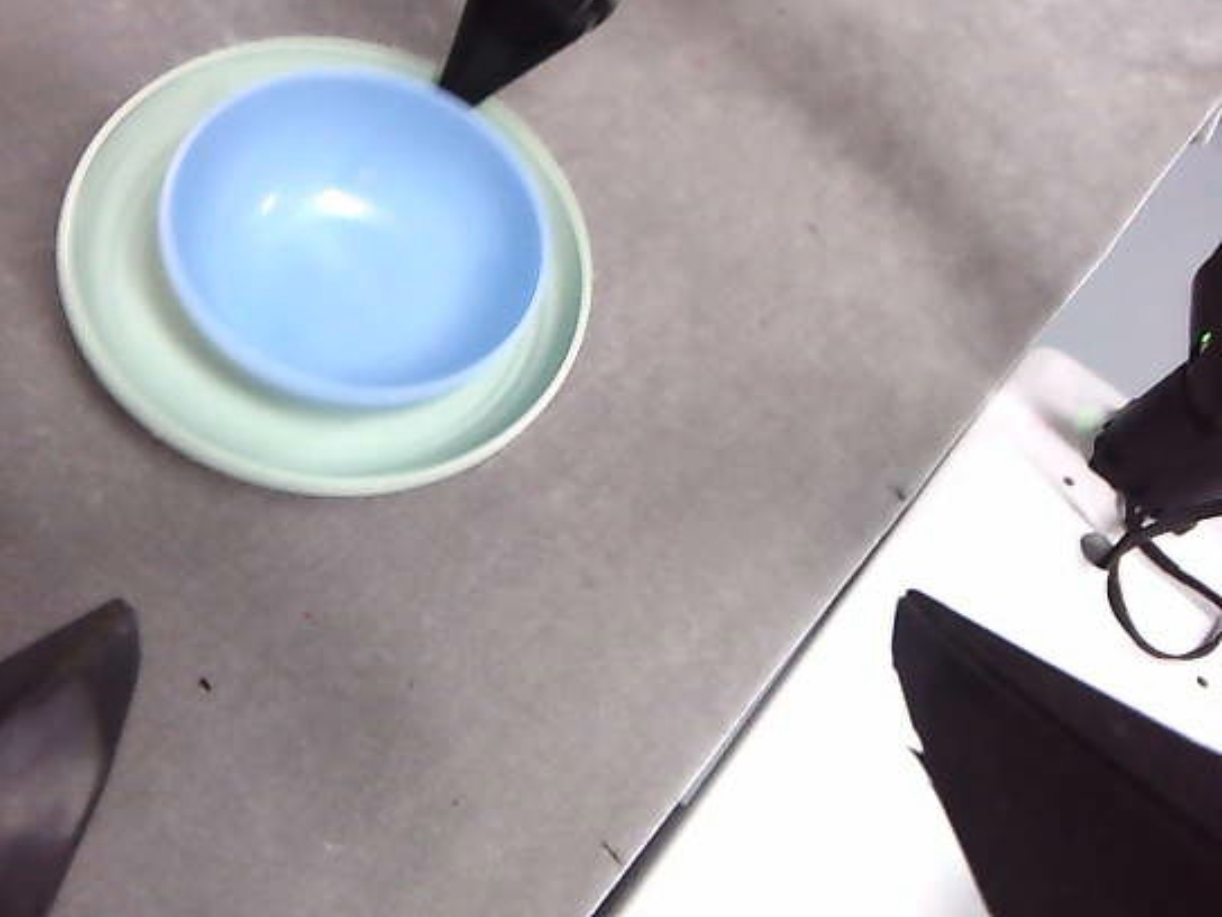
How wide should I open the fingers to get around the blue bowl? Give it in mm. 161 millimeters
